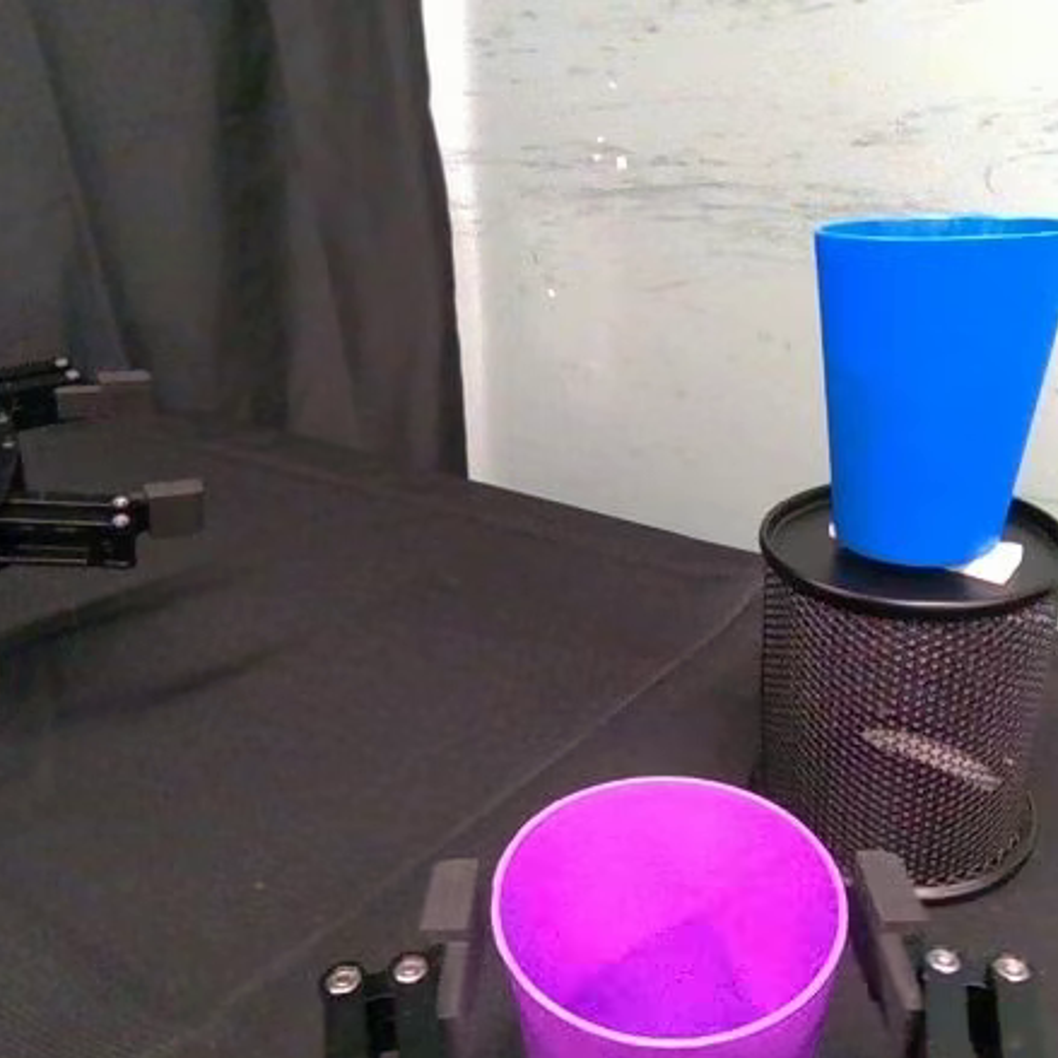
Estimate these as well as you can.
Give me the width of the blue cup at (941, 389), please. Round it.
approx. 0.05 m
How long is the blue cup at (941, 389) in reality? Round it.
approx. 0.10 m
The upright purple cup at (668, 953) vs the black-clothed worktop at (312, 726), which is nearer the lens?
the upright purple cup
